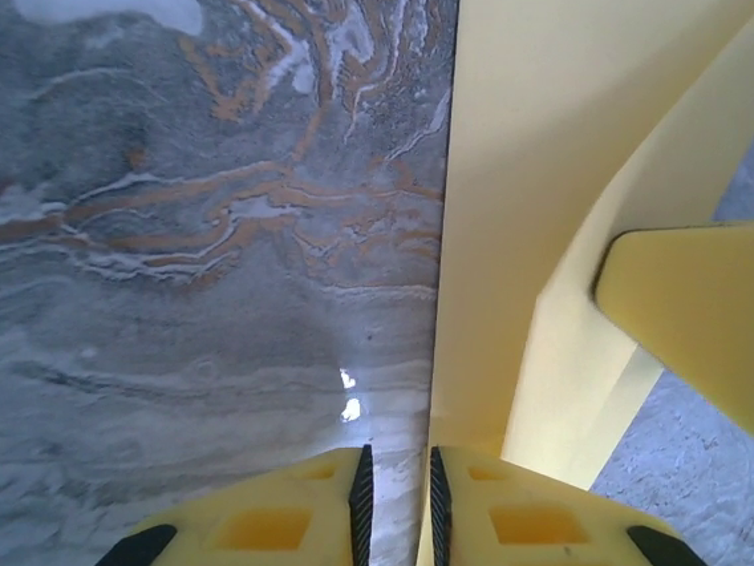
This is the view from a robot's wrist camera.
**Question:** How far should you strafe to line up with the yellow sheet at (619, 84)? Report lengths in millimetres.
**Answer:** right: 51 millimetres

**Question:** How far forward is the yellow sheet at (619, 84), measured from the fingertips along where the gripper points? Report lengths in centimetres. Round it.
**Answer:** around 6 centimetres

